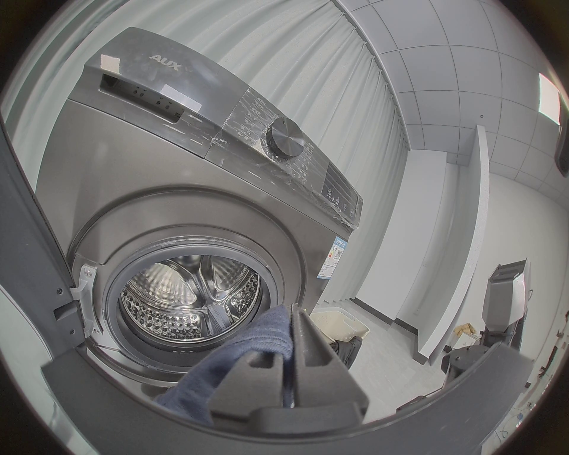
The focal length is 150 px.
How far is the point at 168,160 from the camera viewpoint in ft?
0.45

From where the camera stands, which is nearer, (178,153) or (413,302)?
(178,153)

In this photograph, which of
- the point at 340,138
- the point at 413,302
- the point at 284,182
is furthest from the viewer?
the point at 413,302

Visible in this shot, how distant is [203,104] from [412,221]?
2716 mm

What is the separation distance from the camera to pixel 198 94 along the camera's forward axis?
0.406 feet

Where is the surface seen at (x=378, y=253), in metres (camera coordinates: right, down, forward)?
(1.462, 0.416, 2.146)

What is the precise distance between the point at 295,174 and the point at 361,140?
140.0 cm

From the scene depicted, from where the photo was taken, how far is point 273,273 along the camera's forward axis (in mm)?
274

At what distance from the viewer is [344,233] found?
366 mm

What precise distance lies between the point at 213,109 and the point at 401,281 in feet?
8.50

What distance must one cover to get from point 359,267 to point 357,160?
4.507 feet

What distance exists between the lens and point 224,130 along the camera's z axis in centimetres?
15.2

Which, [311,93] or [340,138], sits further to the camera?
[340,138]

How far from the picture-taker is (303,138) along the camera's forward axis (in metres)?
0.21

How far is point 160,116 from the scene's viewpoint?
0.11 meters

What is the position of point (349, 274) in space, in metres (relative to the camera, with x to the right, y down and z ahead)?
(0.816, 0.598, 1.788)

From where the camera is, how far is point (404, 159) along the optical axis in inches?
82.91

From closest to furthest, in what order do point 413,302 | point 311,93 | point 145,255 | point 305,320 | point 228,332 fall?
point 305,320
point 145,255
point 228,332
point 311,93
point 413,302

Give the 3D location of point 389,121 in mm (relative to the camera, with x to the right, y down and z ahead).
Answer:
(1356, -1358, 1507)

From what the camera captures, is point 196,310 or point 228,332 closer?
point 228,332

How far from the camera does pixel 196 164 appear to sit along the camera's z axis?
155 mm

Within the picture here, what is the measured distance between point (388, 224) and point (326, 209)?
2443mm

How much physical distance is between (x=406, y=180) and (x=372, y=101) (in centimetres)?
155.4
